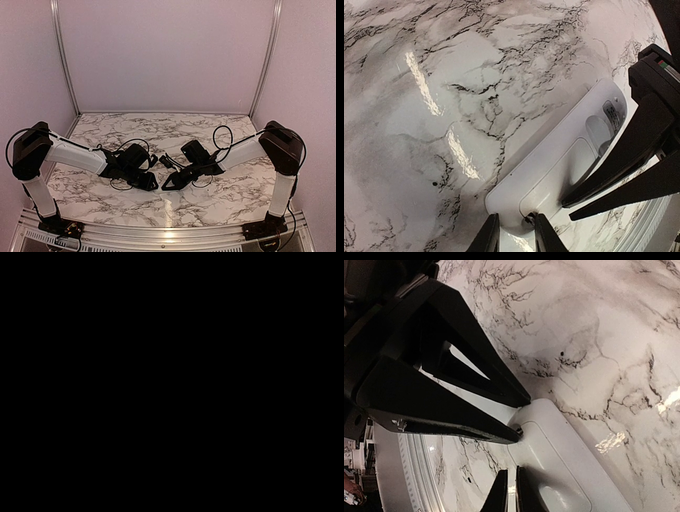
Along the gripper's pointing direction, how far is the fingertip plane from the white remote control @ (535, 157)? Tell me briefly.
About 1.0 in along the axis.

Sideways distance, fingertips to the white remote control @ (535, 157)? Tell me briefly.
0.4 in right to line up with the white remote control @ (535, 157).

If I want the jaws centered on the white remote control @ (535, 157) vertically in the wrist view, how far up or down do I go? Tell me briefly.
The white remote control @ (535, 157) is 1.1 in up.

